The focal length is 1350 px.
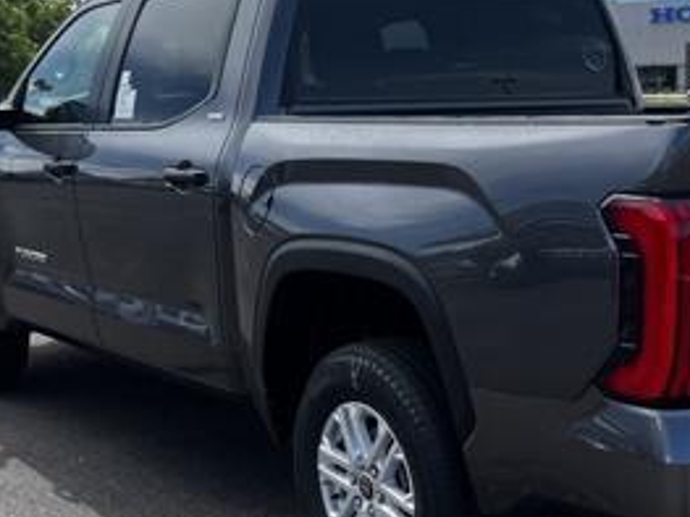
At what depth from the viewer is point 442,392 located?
357cm

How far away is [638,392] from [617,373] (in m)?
0.07

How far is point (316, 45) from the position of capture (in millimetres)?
4562

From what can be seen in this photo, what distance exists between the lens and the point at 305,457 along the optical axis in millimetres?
4090

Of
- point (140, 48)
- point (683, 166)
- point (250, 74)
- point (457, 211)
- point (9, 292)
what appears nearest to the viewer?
point (683, 166)

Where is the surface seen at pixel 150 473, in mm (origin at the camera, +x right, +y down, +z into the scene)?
(-781, 872, 5527)

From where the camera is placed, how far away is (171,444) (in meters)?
5.95

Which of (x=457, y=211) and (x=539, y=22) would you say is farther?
(x=539, y=22)

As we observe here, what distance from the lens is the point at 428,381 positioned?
359cm

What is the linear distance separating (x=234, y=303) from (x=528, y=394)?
1429 mm

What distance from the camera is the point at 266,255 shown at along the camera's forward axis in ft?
13.4

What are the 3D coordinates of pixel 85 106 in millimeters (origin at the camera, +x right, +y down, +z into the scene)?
(-1014, -592, 5531)

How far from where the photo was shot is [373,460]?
3795 millimetres

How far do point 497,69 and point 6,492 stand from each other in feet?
8.18

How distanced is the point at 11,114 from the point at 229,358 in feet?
6.93

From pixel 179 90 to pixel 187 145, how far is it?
0.35m

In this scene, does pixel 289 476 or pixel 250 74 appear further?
pixel 289 476

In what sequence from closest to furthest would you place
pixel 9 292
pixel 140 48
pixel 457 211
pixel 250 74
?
pixel 457 211 < pixel 250 74 < pixel 140 48 < pixel 9 292

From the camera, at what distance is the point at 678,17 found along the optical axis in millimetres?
79796

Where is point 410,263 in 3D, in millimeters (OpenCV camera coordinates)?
(170, 14, 3495)

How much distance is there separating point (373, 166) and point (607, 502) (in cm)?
115

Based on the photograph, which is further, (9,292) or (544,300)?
(9,292)

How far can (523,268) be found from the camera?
3.14 meters
